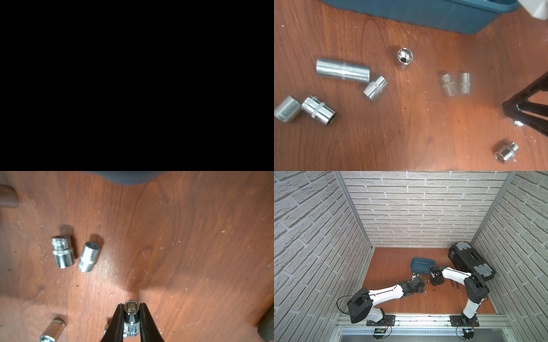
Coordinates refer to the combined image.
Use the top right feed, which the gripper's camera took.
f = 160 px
The camera's distance to the long socket near column 342, row 70 comes out to 0.161 metres.
The real-world distance between point column 317, row 51 and the long socket near column 342, row 70 is approximately 0.039 metres.
From the lens, point column 446, row 127 is about 0.188 metres away.
